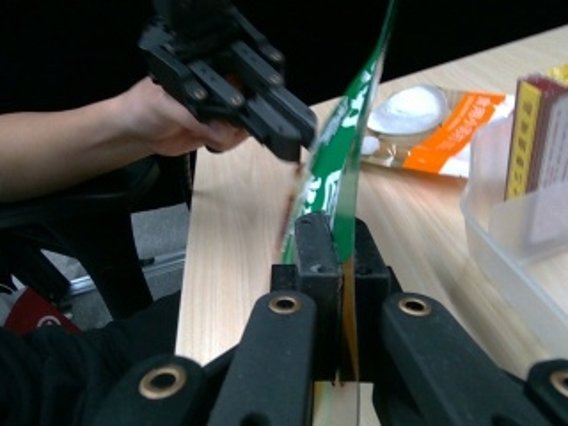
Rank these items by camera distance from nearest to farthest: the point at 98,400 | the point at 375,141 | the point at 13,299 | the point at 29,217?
1. the point at 98,400
2. the point at 375,141
3. the point at 29,217
4. the point at 13,299

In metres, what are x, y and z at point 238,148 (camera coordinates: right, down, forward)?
(-0.059, -0.086, 0.511)

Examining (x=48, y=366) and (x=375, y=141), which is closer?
(x=48, y=366)

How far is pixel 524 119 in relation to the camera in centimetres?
20.8

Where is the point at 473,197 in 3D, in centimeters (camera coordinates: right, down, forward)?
(12.7, -1.0, 25.7)

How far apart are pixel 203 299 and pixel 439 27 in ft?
2.663

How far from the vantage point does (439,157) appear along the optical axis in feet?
1.106

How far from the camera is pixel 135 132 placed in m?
0.326

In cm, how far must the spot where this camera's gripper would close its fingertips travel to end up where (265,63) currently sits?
17.5

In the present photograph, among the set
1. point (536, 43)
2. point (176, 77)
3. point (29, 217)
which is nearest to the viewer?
point (176, 77)

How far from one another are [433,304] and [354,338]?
0.052 feet

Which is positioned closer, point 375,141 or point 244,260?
point 244,260

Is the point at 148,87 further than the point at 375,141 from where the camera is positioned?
No

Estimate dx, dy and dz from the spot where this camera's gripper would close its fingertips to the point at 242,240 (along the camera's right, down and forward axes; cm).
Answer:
(-4.9, 1.9, 25.2)

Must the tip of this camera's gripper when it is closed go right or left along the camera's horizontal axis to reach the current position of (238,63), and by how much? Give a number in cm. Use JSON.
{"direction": "left", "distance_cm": 4.0}

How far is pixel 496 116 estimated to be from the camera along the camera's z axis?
372 millimetres

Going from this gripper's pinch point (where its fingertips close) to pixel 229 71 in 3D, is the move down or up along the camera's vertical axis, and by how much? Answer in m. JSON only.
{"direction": "up", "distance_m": 0.104}

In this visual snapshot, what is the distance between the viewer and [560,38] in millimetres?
506

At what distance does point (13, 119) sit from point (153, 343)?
10.47 inches

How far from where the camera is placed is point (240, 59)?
0.253 metres

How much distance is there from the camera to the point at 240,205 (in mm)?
409

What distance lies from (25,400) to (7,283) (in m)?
0.978

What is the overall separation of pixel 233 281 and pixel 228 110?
0.153 m

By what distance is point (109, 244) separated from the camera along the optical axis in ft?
1.581

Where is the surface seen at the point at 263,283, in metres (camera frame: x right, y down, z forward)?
(-0.016, 0.057, 0.316)

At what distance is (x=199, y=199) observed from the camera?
0.437 m
